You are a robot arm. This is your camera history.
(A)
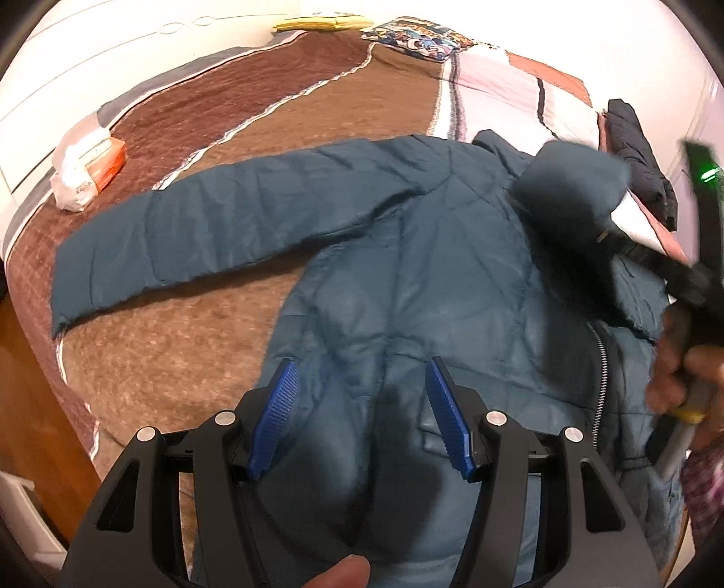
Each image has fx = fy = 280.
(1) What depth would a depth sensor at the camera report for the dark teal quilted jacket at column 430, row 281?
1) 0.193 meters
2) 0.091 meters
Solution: 1
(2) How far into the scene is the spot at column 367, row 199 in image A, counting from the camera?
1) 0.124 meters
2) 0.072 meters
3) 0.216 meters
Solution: 3
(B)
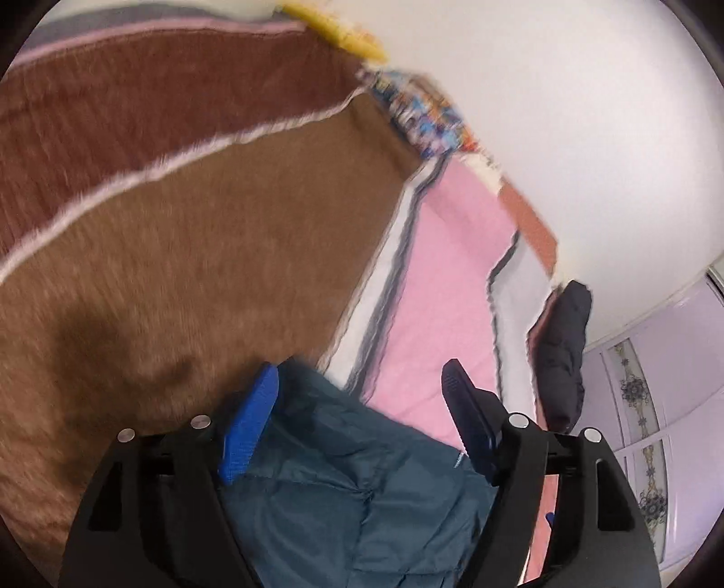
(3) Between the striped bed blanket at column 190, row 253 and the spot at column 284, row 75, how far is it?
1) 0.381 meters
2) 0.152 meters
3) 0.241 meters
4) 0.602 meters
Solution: 4
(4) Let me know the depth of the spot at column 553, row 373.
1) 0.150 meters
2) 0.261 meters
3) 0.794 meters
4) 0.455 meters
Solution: 3
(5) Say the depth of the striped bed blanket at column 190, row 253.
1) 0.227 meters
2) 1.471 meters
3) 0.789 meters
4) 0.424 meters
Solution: 1
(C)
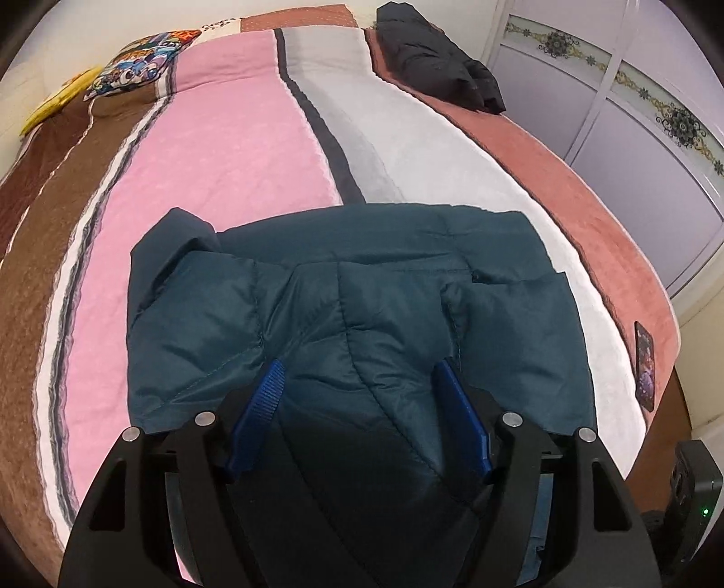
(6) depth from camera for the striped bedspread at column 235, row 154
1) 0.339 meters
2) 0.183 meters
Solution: 1
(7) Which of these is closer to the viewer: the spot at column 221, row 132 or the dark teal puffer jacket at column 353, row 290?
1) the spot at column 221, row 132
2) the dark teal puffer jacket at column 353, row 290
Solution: 2
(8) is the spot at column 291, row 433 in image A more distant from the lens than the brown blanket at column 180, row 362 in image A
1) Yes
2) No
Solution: 2
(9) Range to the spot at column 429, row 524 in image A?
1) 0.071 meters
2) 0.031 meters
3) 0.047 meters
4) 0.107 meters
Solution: 4
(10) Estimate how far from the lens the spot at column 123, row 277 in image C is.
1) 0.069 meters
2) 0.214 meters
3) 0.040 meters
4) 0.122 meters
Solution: 2
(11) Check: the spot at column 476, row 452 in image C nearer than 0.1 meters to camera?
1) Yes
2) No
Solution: 1
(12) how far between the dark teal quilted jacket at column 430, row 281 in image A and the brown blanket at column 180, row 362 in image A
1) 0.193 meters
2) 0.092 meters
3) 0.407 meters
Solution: 1
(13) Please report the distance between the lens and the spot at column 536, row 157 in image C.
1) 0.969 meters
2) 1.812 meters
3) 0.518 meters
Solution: 3
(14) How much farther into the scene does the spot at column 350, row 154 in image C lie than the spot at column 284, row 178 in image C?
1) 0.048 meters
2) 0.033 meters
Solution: 1
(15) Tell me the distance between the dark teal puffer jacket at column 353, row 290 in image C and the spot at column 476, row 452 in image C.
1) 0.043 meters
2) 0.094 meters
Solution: 2
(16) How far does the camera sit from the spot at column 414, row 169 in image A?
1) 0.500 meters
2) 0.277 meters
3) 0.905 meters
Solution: 2
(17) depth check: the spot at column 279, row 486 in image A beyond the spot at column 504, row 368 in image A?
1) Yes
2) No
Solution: 2
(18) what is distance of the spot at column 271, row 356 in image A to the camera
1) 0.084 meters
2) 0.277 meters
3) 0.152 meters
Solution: 3
